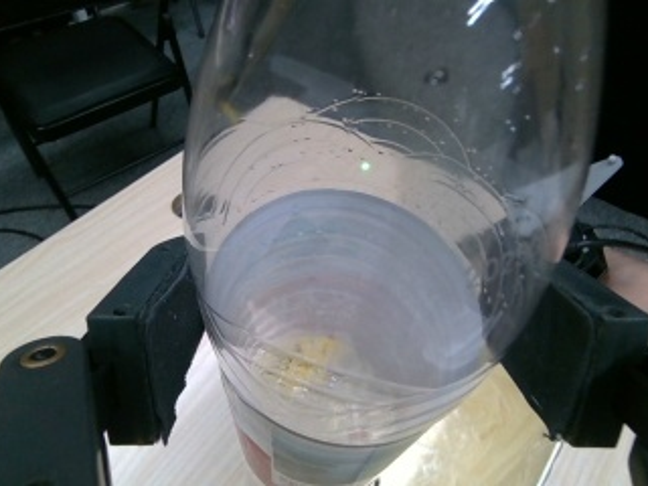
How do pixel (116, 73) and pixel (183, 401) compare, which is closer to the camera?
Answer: pixel (183, 401)
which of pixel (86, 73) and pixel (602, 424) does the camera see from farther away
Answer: pixel (86, 73)
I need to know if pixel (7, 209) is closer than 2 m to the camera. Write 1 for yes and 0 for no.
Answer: 1
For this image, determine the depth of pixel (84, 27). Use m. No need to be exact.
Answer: 1.21
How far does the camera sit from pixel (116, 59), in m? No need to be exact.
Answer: 1.11
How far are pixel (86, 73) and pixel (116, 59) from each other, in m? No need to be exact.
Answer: 0.09
